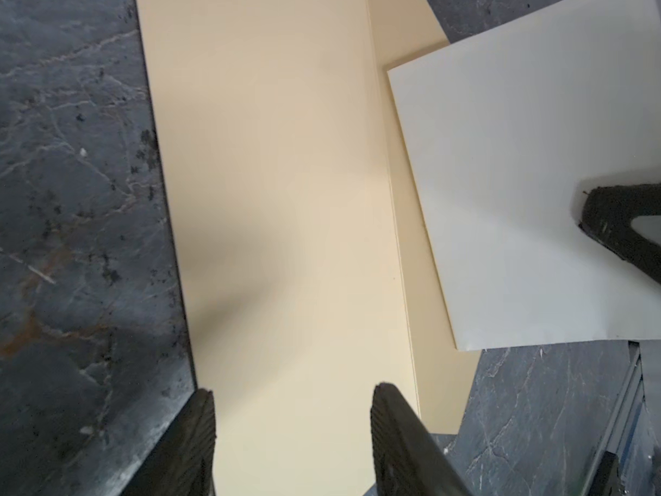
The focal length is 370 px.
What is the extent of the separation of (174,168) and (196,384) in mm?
63

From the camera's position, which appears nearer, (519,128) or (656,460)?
(519,128)

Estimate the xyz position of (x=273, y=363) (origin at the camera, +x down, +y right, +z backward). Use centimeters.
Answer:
(3.8, -2.1, -13.4)

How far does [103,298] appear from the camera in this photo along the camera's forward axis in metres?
0.094

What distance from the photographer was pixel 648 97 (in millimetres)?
141

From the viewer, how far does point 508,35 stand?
15.1 cm

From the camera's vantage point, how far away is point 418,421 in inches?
3.49

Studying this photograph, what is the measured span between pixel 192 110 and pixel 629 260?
167 mm

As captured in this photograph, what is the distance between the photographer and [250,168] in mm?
124

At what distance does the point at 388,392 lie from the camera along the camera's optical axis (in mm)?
96

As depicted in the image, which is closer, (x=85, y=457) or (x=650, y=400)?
(x=85, y=457)

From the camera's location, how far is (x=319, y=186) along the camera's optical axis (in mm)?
147

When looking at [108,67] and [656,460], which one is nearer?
[108,67]

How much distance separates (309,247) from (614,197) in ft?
0.383

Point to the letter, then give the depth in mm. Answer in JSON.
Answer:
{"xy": [536, 176], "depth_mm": 161}

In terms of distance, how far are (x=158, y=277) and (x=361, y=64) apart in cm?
12.4

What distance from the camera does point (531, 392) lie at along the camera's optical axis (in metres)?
0.311

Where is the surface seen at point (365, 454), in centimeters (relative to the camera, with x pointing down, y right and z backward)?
(8.3, 1.4, -17.1)
